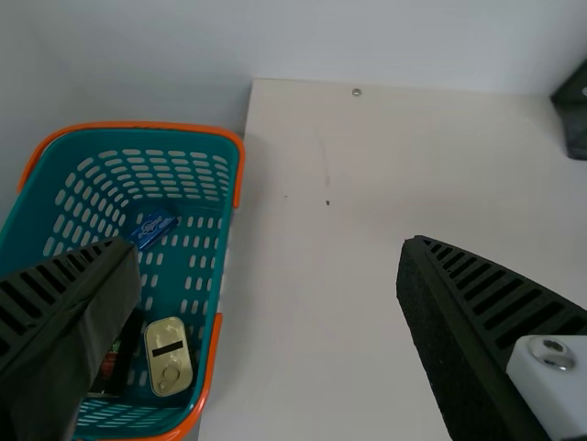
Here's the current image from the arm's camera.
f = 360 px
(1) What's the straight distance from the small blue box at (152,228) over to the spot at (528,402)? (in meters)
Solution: 0.608m
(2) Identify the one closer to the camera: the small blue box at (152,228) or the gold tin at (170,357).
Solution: The gold tin
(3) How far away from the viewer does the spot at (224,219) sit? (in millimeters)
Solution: 408mm
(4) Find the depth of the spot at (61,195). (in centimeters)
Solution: 47.8cm
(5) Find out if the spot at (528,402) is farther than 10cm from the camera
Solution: No
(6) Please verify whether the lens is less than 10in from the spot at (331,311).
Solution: No
